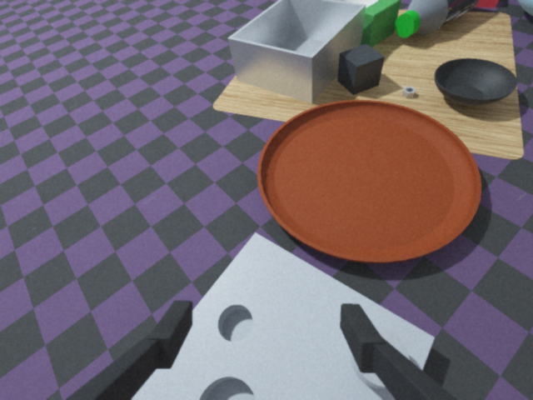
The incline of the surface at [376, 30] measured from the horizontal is 90°.
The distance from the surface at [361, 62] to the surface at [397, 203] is 182 millimetres.
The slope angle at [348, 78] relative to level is 90°.
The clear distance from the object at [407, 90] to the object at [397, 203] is 39 millimetres.
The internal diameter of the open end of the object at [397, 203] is 194 millimetres.
